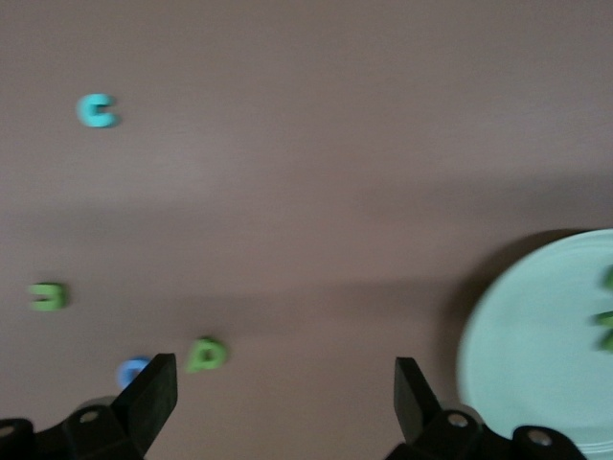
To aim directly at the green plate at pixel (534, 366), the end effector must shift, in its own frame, down.
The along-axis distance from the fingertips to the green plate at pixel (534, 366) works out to 11.7 centimeters.
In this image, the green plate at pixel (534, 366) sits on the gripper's right.
